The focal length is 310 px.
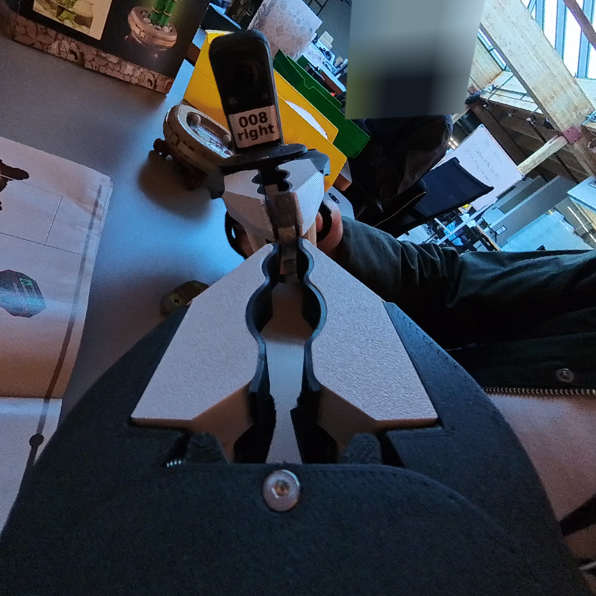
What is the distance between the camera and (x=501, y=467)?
6.0cm

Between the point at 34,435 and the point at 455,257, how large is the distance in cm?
45.3

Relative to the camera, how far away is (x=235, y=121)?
24.4 cm

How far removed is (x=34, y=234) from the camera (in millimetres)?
189

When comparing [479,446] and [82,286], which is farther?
[82,286]

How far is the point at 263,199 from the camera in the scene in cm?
15.9

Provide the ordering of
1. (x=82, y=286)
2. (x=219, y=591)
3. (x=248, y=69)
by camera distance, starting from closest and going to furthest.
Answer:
(x=219, y=591) < (x=82, y=286) < (x=248, y=69)

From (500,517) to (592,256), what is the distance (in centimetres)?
40.7

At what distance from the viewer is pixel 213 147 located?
327 millimetres

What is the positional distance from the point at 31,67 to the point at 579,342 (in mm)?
587

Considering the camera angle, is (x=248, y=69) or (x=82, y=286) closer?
(x=82, y=286)

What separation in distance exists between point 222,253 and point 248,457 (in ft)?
0.61

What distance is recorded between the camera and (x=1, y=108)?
0.754 ft

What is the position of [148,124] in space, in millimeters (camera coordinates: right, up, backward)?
(-182, 213, -358)

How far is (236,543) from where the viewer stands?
0.156 feet

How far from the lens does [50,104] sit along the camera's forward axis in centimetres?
26.9

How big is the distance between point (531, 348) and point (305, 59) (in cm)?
156.5

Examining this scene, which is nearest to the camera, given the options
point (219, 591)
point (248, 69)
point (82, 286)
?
point (219, 591)

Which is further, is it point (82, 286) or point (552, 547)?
point (82, 286)

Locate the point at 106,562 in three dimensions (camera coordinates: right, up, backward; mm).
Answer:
(-26, -36, -46)

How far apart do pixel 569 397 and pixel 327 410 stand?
0.33 metres

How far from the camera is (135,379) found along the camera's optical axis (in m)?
0.07

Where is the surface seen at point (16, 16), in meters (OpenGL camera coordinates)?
(-0.271, 0.272, -0.271)
